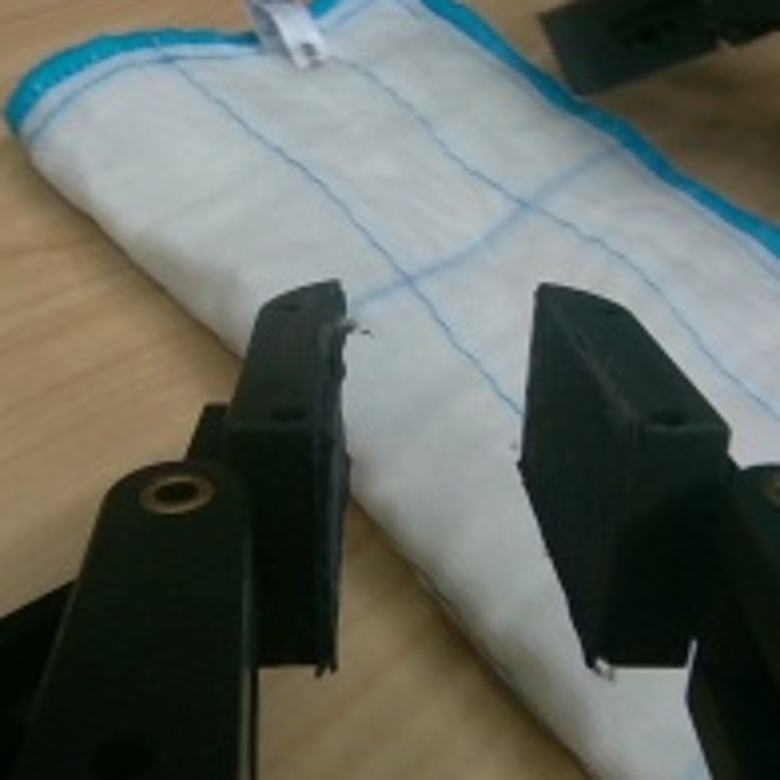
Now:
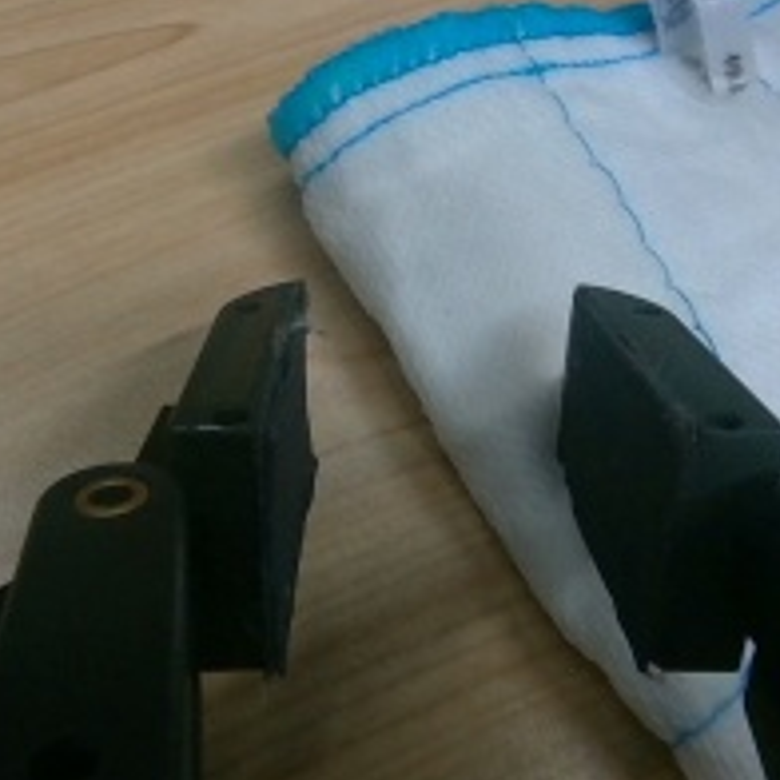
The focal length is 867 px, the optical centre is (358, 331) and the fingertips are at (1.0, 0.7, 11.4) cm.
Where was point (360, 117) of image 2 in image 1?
[56, 97]
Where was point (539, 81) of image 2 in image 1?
[170, 64]
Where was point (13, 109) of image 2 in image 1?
out of view
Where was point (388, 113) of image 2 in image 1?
[73, 92]
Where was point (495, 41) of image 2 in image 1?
[137, 47]
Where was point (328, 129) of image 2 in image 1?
[37, 108]
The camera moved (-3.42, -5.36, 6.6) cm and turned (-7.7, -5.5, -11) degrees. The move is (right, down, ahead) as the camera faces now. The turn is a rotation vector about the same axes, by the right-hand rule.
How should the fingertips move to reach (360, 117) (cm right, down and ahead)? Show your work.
In image 1: (56, 97)
Lens distortion: small
Without the rotation = (56, 97) rotated by (7.7, 5.5, 11) degrees = (196, -73)
Disparity in y = -73 - 117 = -190 px
Pixels from centre = -73 - 331 = -404 px
Depth = (focal length · move down - pixels from centre · move ahead) / disparity = (867 · (-5.36) - (-404) · 6.6) / (-190) = (-4647.12 - (-2666.4)) / (-190) = -1980.72 / (-190) = 10.4 cm
Right of the camera = (x - centre x) · depth / focal length = (360 - 358) · 10.4 / 867 = 0.0 cm
Down from the camera = (y - centre y) · depth / focal length = (117 - 331) · 10.4 / 867 = -2.6 cm
Offset = (right, down, depth) - fingertips = (0.0, -2.6, 10.4) - (1.0, 0.7, 11.4) = (-1.0, -3.3, -1.0) cm
Between the fingers? no
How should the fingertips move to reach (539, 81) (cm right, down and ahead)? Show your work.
In image 1: (170, 64)
Lens distortion: small
Without the rotation = (170, 64) rotated by (7.7, 5.5, 11) degrees = (315, -90)
Disparity in x = 315 - 539 = -224 px
Pixels from centre = 315 - 358 = -43 px
Depth = (focal length · move right - pixels from centre · move ahead) / disparity = (867 · (-3.42) - (-43) · 6.6) / (-224) = (-2965.14 - (-283.8)) / (-224) = -2681.34 / (-224) = 12.0 cm
Right of the camera = (x - centre x) · depth / focal length = (539 - 358) · 12.0 / 867 = 2.5 cm
Down from the camera = (y - centre y) · depth / focal length = (81 - 331) · 12.0 / 867 = -3.5 cm
Offset = (right, down, depth) - fingertips = (2.5, -3.5, 12.0) - (1.0, 0.7, 11.4) = (1.5, -4.2, 0.6) cm
Between the fingers? no
